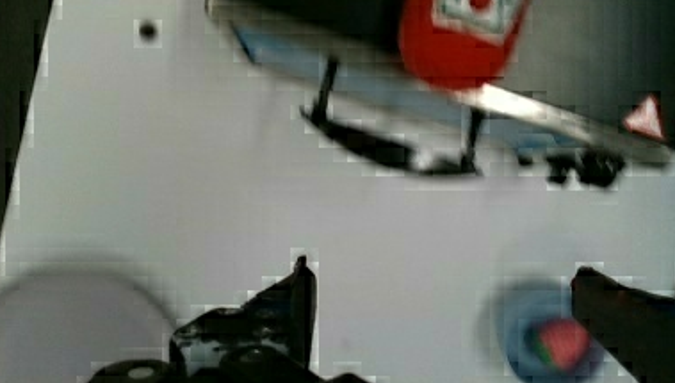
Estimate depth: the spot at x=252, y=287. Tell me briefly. Roughly 52.2 cm.
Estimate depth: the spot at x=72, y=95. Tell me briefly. Roughly 50.6 cm.
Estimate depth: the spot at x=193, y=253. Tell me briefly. Roughly 51.6 cm.
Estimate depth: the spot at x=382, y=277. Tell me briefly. Roughly 53.9 cm.
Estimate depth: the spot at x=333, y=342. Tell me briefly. Roughly 53.1 cm.
